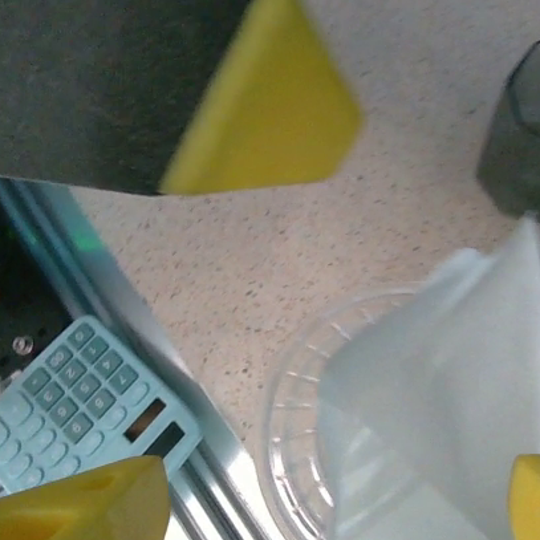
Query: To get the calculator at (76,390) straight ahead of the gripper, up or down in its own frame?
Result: Down
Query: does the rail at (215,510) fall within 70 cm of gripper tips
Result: Yep
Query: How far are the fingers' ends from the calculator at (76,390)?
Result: 326 mm
